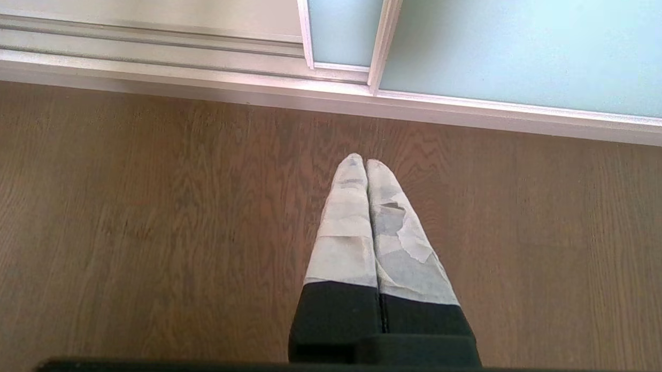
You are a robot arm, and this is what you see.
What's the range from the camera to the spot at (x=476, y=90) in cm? 55 centimetres
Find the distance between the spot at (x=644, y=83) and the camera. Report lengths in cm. 48 centimetres
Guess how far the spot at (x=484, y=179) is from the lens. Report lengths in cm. 63 centimetres
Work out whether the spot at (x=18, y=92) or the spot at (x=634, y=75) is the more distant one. The spot at (x=18, y=92)
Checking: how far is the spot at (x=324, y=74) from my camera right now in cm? 59 centimetres
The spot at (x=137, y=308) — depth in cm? 58 centimetres
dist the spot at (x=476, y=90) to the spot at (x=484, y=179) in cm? 17 centimetres
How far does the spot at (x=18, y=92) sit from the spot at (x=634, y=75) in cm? 102 centimetres
